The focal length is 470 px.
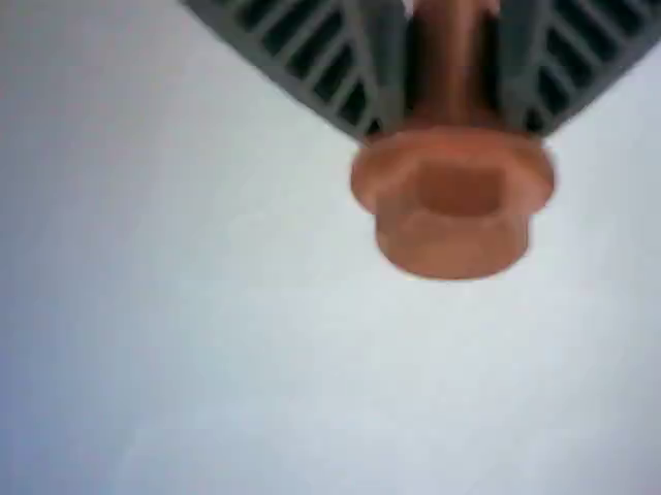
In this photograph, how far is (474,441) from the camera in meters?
0.23

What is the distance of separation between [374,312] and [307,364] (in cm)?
3.9

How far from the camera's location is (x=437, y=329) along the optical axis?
8.48 inches

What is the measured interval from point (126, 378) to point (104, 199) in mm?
80

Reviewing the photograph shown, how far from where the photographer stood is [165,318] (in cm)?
20.3

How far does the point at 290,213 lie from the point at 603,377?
16.9cm

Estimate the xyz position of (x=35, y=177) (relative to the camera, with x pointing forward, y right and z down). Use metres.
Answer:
(0.188, -0.118, -0.028)

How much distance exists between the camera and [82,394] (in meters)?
0.21

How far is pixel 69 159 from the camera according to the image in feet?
0.62

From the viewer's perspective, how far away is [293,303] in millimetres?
206

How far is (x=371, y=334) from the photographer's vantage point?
8.40 inches

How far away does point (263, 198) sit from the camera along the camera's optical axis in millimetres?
197

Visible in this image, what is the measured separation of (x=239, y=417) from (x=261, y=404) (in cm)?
1.2

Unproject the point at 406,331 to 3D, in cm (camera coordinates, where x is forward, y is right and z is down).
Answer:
(21.5, 3.5, 3.8)

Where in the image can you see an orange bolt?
(453,206)
